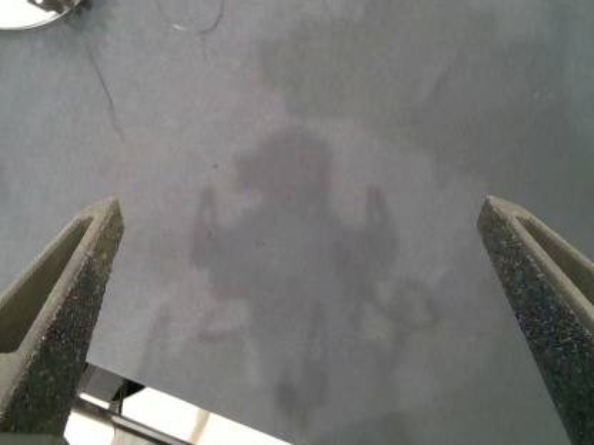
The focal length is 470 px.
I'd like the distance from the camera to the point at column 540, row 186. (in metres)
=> Looks like 0.30 m.
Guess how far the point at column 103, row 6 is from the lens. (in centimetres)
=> Looks like 28 cm.
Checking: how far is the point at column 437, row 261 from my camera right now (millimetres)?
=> I'd say 309 mm.
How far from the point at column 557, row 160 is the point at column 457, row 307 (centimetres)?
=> I'd say 11 cm.
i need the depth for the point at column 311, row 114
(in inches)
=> It's roughly 11 in from the lens.
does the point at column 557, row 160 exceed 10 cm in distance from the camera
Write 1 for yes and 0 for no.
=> 1
